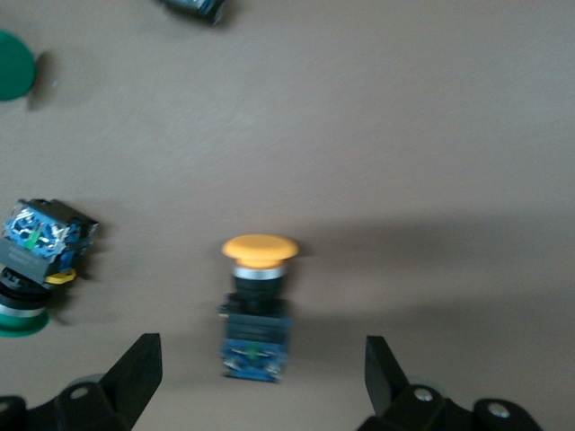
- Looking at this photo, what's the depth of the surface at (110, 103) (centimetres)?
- 21.2 cm
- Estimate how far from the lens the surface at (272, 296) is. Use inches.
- 7.9 in
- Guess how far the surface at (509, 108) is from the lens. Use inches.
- 7.7 in
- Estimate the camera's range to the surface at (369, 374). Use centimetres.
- 14.1 cm
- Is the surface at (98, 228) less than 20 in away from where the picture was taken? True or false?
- True
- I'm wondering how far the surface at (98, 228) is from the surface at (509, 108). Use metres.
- 0.259 m
